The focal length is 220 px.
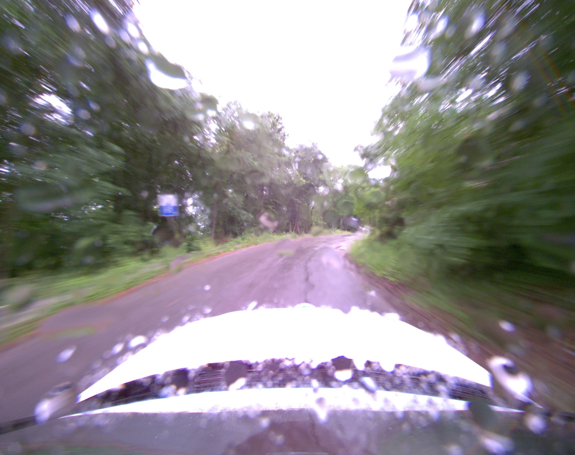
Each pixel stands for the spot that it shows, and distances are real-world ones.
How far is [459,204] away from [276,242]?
1838 cm

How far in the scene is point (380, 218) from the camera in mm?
10129

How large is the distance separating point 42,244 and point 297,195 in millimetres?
33725

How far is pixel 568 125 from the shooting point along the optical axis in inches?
78.0

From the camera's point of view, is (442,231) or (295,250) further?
(295,250)

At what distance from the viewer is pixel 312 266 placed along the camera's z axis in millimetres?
8266

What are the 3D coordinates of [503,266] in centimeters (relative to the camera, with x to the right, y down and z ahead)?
(380, 72, 385)

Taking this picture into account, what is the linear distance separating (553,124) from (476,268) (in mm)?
3112

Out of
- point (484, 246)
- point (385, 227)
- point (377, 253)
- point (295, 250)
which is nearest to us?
point (484, 246)

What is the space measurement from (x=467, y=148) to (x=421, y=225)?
1.60 metres

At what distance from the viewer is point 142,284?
5992 millimetres

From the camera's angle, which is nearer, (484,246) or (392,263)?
(484,246)

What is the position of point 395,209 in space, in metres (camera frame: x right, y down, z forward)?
(4.84, -0.77, 10.04)

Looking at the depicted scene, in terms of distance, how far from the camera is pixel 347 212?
198 ft

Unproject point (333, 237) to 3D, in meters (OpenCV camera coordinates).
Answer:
(5.46, 1.50, 28.04)

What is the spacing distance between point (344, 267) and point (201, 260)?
6.17m

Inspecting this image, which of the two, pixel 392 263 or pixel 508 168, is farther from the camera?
pixel 392 263

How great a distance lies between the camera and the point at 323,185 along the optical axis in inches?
1426

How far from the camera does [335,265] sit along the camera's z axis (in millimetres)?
8398

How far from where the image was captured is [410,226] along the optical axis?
15.7 feet

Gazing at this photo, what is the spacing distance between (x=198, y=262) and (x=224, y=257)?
143 cm

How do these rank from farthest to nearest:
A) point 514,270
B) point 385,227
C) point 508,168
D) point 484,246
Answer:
point 385,227
point 484,246
point 514,270
point 508,168

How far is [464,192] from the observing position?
4.49m
